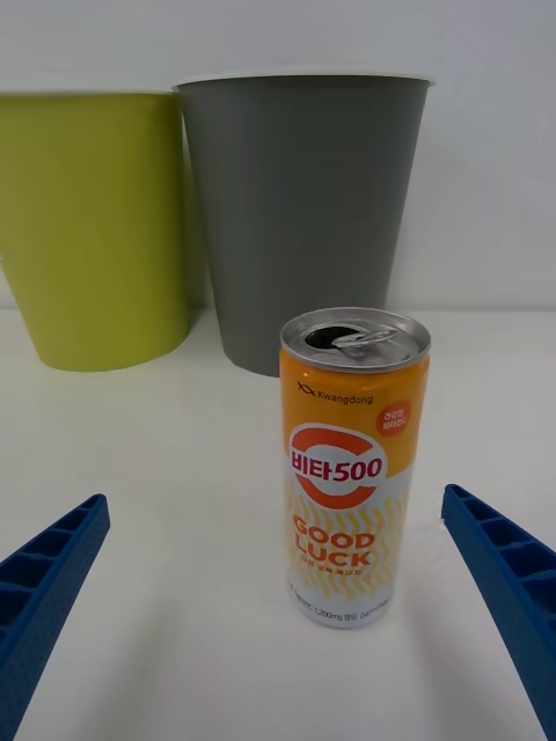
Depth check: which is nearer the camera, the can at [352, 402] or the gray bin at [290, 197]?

The can is closest.

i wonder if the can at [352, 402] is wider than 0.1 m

No

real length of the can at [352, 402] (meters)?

That's around 0.137 m.

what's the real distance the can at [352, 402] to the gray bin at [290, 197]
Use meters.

Roughly 0.226 m in a straight line.

